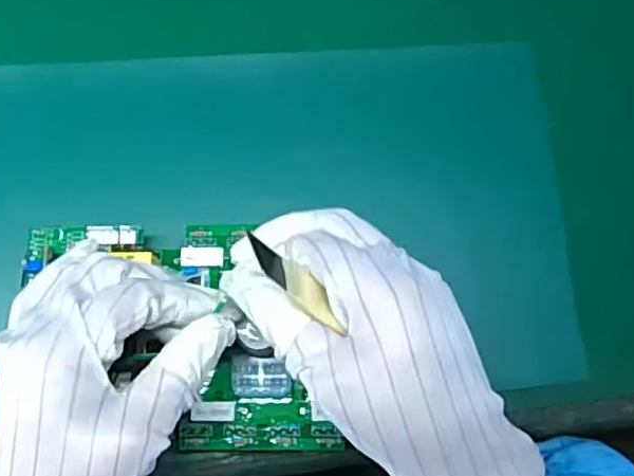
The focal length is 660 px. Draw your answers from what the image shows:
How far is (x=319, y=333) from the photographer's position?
0.258 meters

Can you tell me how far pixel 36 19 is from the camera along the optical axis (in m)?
0.514

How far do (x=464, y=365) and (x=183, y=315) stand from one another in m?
0.116

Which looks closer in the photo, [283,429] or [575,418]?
[283,429]

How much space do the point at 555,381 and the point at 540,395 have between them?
0.012 metres

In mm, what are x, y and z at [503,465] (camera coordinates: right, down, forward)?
(71, 87, 248)

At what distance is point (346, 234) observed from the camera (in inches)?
11.09

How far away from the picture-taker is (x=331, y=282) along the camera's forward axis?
10.12 inches

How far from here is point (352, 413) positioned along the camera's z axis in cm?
24.3

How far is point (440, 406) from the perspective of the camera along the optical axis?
240 mm

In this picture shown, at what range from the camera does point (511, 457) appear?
25.3cm

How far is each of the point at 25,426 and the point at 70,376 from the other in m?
0.024

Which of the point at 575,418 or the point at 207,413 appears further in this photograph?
the point at 575,418

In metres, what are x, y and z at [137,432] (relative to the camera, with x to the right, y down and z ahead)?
(-0.066, 0.072, 0.238)

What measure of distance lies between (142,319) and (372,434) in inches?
3.95

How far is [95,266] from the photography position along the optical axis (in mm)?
277

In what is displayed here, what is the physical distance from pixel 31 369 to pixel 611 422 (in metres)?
0.325

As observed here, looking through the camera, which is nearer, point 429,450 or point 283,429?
point 429,450

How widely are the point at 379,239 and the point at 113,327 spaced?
11.3cm

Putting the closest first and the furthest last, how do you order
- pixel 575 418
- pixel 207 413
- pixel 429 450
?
pixel 429 450, pixel 207 413, pixel 575 418

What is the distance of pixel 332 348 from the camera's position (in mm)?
251

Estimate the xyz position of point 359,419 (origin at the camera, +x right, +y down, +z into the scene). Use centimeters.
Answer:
(1.6, 6.8, 24.3)

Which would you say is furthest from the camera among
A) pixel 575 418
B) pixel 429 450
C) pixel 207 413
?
pixel 575 418
